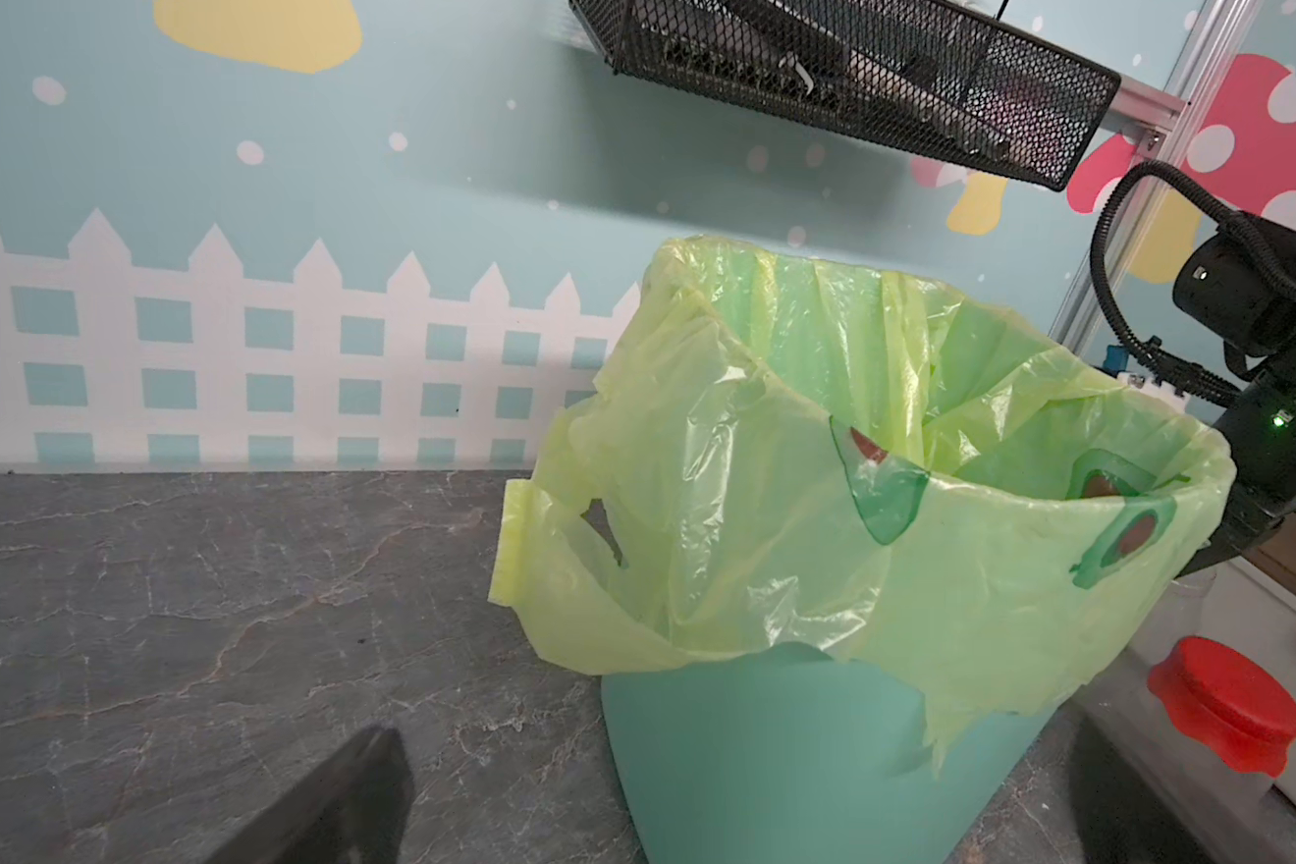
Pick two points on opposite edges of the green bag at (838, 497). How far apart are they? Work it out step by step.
True size ≈ 23.5 cm
Opposite edges: (553, 423), (1166, 583)
Size in pixels = √((1166 − 553)² + (583 − 423)²) = 634 px
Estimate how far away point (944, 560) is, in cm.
18.9
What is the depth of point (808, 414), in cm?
19.5
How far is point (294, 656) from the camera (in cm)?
36.8
